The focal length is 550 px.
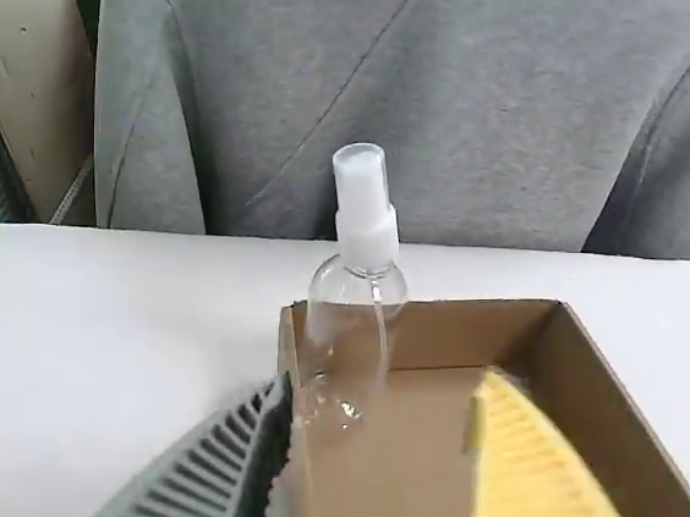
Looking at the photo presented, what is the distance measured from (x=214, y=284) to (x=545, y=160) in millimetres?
237

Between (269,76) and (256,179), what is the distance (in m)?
0.079

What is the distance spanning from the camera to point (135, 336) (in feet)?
1.008

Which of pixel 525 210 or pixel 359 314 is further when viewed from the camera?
pixel 525 210

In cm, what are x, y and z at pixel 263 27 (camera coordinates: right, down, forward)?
(-5.0, -14.1, 34.2)

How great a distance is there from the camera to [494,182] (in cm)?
38.9

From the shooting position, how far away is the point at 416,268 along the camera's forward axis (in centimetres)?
38.6

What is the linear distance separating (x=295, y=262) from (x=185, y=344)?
3.86 inches

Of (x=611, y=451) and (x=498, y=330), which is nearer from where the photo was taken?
(x=611, y=451)

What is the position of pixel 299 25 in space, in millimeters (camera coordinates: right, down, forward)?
(-28, -141, 339)

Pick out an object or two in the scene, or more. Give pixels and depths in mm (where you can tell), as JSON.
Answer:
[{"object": "grey sofa", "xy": [432, 102], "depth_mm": 355}, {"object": "clear bottle", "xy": [355, 328]}, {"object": "cardboard box", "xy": [579, 358], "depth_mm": 281}]

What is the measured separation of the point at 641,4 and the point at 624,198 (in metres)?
0.176

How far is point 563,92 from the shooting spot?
35.9cm

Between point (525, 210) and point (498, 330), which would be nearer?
point (498, 330)

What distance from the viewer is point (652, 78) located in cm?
37.0

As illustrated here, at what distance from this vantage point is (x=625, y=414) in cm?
25.0

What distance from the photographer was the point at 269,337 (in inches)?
12.54

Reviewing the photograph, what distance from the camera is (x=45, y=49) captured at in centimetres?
105.0
